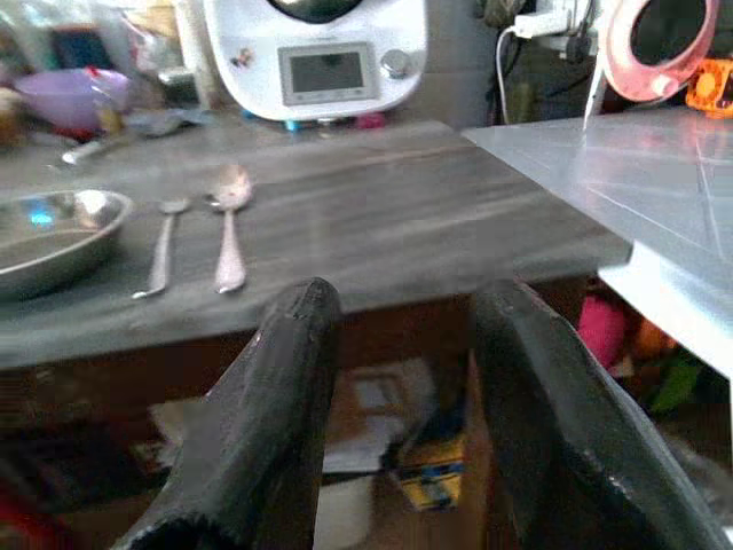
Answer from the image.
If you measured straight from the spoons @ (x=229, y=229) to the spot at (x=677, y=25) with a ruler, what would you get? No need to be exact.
About 56 cm
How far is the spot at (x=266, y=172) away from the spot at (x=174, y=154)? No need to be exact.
About 16 cm
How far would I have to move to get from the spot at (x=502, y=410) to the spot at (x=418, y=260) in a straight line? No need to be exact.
About 22 cm
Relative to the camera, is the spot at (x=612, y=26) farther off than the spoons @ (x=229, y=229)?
Yes
